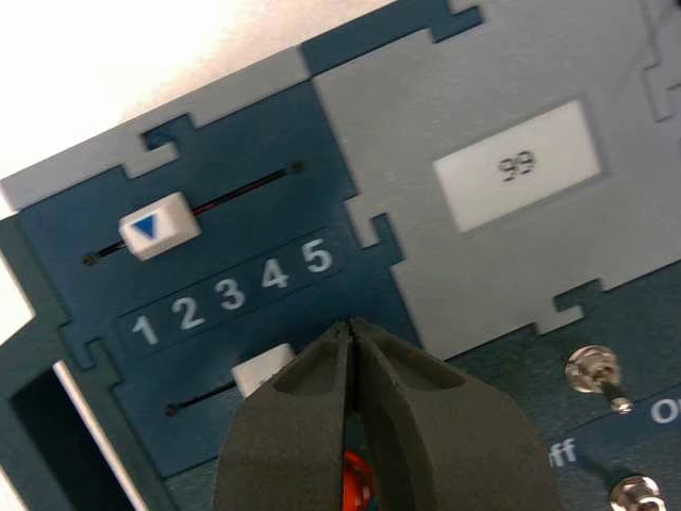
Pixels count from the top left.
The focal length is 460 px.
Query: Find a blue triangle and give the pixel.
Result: (149, 226)
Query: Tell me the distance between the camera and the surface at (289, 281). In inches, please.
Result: 5.6 in
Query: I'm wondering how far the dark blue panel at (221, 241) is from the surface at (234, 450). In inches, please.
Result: 3.1 in
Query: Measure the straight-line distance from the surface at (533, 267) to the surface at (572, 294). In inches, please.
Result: 0.7 in
